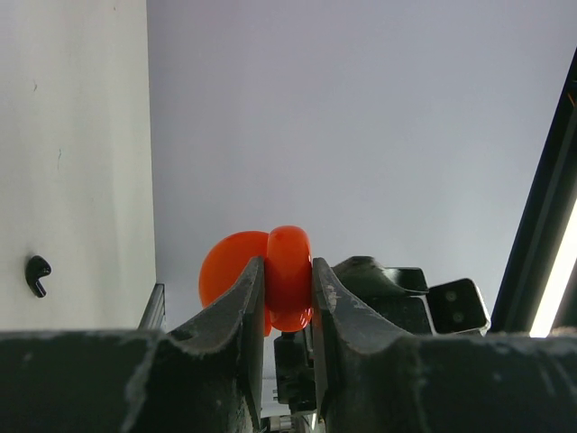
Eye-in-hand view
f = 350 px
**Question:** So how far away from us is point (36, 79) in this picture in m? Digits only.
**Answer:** 0.247

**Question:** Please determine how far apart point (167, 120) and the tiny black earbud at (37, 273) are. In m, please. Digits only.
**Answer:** 0.503

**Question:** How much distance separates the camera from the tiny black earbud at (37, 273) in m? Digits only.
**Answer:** 0.241

